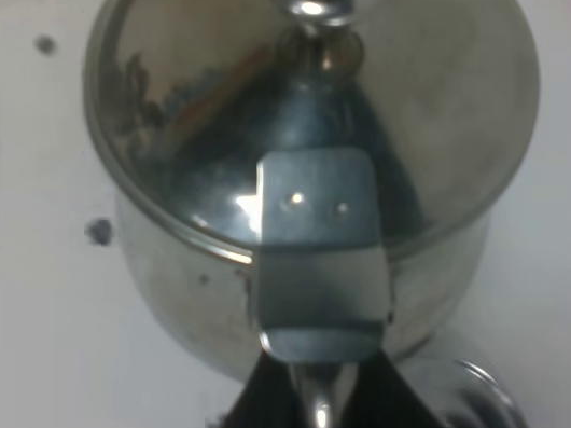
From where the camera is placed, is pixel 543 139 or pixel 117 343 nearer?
pixel 117 343

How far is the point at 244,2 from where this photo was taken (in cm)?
13.0

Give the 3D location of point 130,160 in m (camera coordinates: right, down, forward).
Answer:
(-0.030, -0.011, 0.130)

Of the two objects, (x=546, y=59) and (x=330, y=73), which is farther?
(x=546, y=59)

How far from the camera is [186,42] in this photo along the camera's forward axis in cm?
13.1

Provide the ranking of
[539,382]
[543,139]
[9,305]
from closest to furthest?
[539,382]
[9,305]
[543,139]

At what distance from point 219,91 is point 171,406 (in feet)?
0.471

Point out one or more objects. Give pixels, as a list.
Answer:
- loop handle (320, 257)
- pot (312, 145)

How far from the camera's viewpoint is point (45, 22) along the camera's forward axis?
0.260 m

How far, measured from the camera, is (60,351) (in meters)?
0.228

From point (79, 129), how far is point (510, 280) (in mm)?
195

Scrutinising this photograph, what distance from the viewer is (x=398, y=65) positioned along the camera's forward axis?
0.129 metres

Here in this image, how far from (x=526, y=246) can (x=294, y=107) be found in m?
0.215

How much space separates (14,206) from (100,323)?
0.052 metres

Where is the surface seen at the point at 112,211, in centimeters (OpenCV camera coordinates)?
(-6.4, -0.1, 24.6)

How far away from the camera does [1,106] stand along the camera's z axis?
0.245 m

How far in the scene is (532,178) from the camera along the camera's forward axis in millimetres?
318

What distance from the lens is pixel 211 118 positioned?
0.126 m
